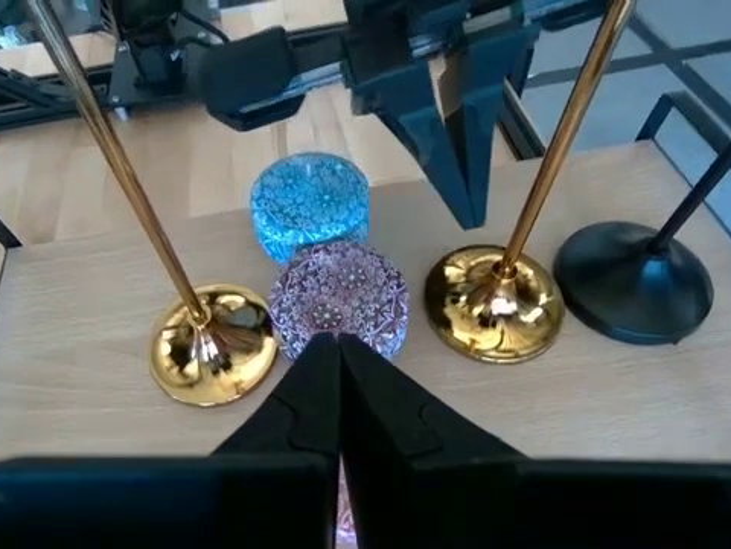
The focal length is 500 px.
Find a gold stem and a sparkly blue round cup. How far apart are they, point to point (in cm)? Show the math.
Gold stem: pixel (611, 31), depth ~ 12.8 cm
Sparkly blue round cup: pixel (311, 191), depth ~ 25.2 cm
Offset in the image plane ~ 7.7 cm
Depth offset = 25.2 - 12.8 = 12.4 cm
Total distance = sqrt(offset in the image plane**2 + depth offset**2) = sqrt(7.7**2 + 12.4**2) = 14.6 cm
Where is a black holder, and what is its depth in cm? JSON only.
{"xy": [635, 281], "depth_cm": 23.4}
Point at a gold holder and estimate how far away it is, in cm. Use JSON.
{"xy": [494, 299], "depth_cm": 23.5}
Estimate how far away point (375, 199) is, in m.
0.30
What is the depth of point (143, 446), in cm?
22.8
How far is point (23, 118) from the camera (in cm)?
60.6
